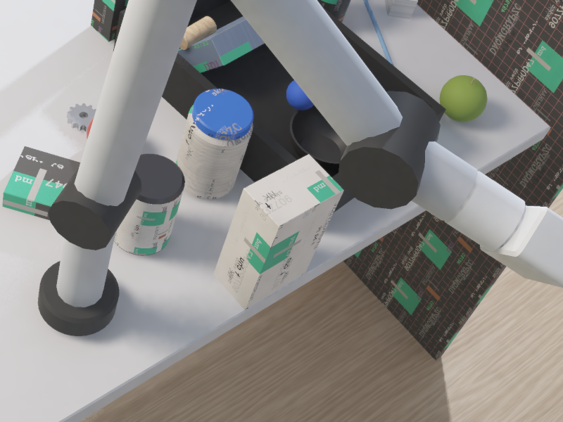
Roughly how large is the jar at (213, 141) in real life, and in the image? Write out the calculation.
Actual size ≈ 14.3 cm
Edges: (195, 196), (230, 91)
Size in the image = √((230 − 195)² + (196 − 91)²) = 111 px
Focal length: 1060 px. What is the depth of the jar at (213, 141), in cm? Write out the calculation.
Depth = focal length × actual size / size in the image = 1060 × 14.3 / 111 = 136.6 cm
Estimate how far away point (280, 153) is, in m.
1.328
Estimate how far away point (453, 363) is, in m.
2.423
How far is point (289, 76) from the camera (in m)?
1.523
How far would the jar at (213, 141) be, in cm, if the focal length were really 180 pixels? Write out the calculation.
Depth = focal length × actual size / size in the image = 180 × 14.3 / 111 = 23.2 cm
